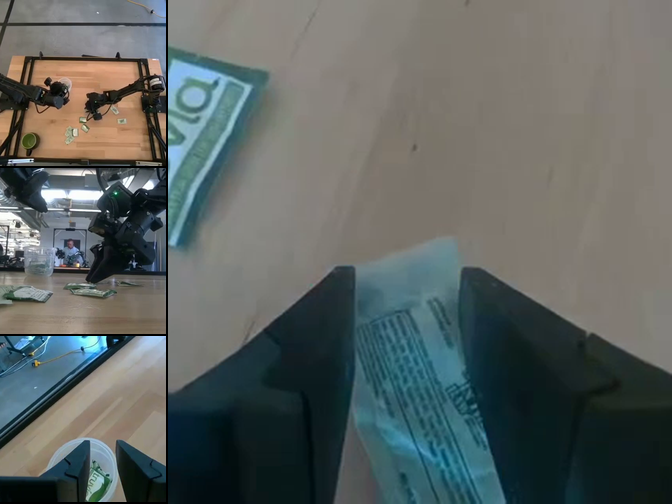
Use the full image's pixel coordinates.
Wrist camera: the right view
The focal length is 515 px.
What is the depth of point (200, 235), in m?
0.12
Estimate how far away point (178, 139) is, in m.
0.12
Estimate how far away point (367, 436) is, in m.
0.10
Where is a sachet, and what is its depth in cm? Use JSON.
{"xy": [407, 350], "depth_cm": 10.4}
